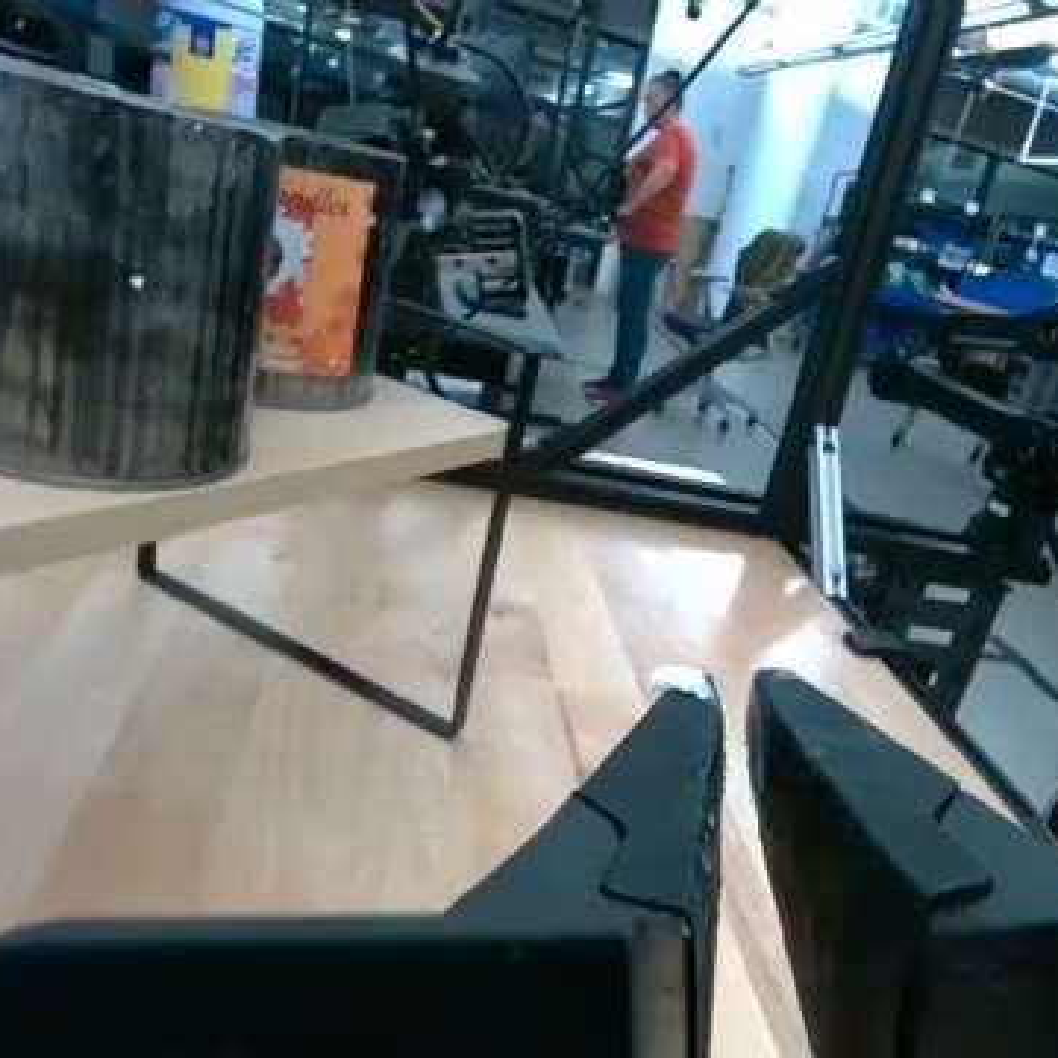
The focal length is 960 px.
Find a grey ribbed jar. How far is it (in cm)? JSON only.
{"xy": [107, 189], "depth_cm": 20.1}
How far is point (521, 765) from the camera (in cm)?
41.9
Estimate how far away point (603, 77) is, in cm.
401.1
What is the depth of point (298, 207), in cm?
30.2
